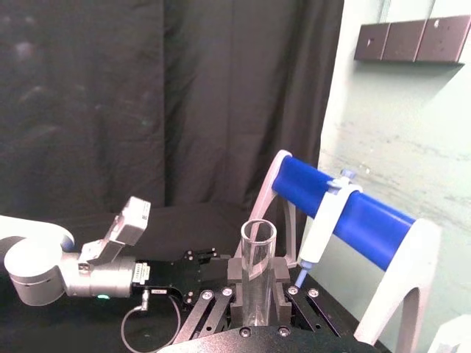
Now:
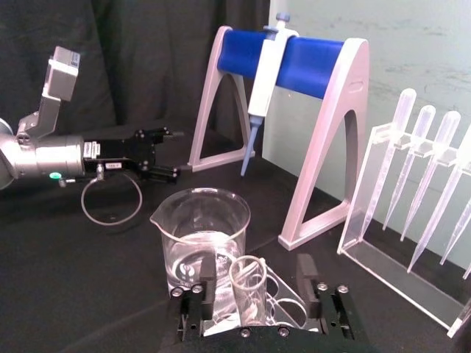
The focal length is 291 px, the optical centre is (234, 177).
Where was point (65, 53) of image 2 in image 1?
[138, 205]
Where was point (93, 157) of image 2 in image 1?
[142, 282]
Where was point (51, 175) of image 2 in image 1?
[99, 296]
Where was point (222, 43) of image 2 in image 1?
[280, 167]
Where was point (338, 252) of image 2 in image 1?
out of view
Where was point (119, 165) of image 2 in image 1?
[164, 291]
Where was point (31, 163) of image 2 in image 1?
[84, 285]
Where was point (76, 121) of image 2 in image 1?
hidden
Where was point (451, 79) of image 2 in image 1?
out of view
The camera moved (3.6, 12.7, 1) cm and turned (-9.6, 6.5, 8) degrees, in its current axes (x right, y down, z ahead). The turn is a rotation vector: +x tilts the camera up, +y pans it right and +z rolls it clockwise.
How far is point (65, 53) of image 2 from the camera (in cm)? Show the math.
Same point in image 1: (138, 205)
Lens distortion: small
With the camera's turn undone = (138, 205) rotated by (9.6, -6.5, -8) degrees = (102, 172)
Shift in y = 172 - 53 = 119 px
Pixels from centre = 172 - 177 = -5 px
Depth = (focal length * move down - pixels from centre * move ahead) / shift = (291 * 12.7 - (-5) * 1) / 119 = (3695.7 - (-5)) / 119 = 3700.7 / 119 = 31.1 cm
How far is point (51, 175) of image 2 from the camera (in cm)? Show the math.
Same point in image 1: (99, 296)
Lens distortion: small
With the camera's turn undone = (99, 296) rotated by (9.6, -6.5, -8) degrees = (81, 267)
Shift in y = 267 - 175 = 92 px
Pixels from centre = 267 - 177 = 90 px
Depth = (focal length * move down - pixels from centre * move ahead) / shift = (291 * 12.7 - 90 * 1) / 92 = (3695.7 - 90) / 92 = 3605.7 / 92 = 39.2 cm
